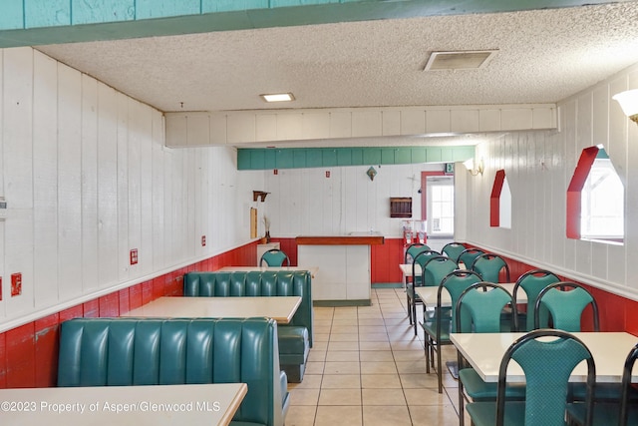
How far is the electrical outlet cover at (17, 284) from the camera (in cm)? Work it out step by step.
Edges: (16, 272), (16, 296)
True size ~ 11.2 cm
Apparent size = 296 - 272 = 24 px
Focal length ~ 440 px
Depth = focal length * true size / apparent size = 440 * 11.2 / 24 = 205.3 cm
